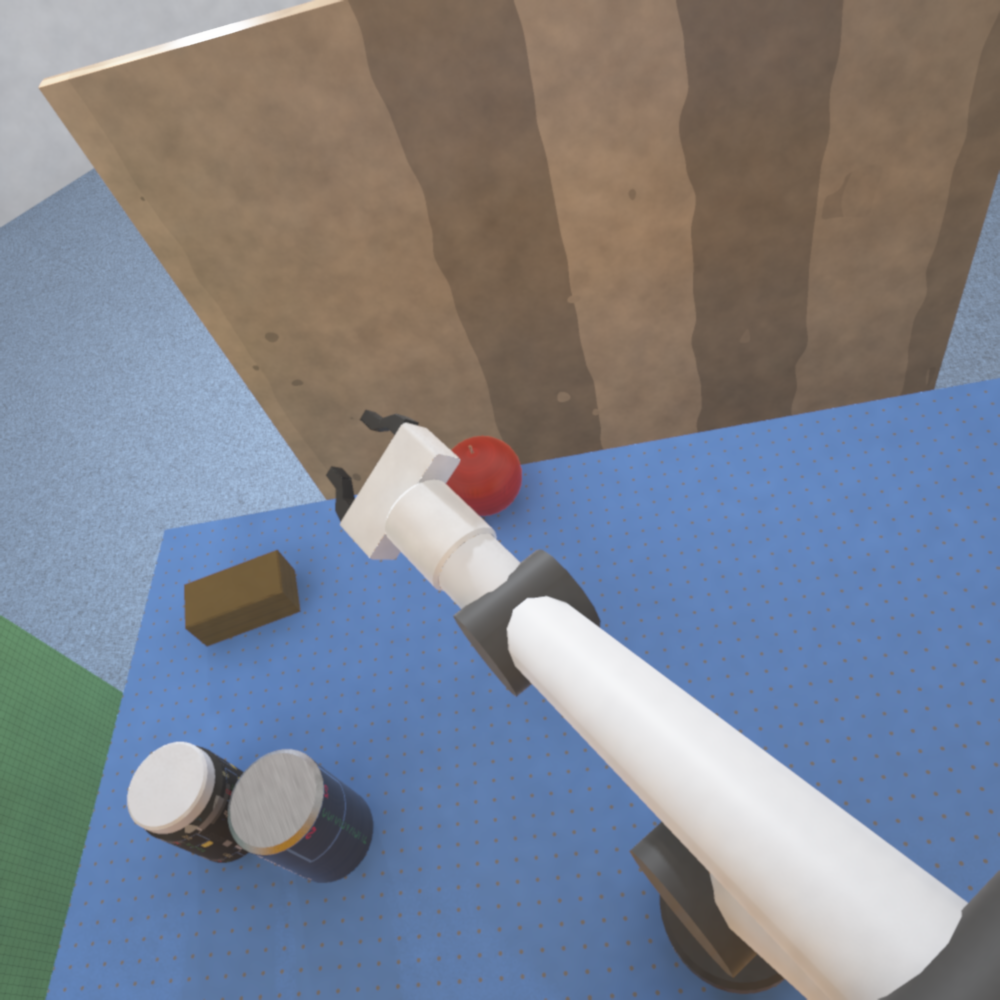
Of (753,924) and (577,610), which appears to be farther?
(577,610)

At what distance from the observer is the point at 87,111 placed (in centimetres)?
86.0

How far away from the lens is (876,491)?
0.725 metres

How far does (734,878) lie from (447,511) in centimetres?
35.5

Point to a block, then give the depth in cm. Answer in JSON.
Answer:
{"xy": [241, 598], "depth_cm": 76.6}

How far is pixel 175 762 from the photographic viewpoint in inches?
23.89

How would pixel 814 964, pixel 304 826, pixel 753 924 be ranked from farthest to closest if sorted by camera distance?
1. pixel 304 826
2. pixel 753 924
3. pixel 814 964

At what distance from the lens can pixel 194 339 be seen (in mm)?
2253

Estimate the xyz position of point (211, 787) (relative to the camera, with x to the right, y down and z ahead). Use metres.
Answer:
(-0.219, 0.218, 0.599)

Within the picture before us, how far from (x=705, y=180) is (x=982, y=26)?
1.010ft

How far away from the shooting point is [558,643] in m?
0.494

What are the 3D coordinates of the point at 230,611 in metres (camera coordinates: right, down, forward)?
(-0.259, 0.107, 0.762)

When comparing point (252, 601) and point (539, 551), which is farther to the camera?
point (252, 601)

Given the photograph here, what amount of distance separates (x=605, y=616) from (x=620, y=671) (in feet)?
0.901

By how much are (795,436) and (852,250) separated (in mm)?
419

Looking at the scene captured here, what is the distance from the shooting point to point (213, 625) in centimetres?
77.1

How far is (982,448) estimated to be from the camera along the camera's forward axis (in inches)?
28.55

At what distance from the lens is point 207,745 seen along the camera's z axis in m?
0.732
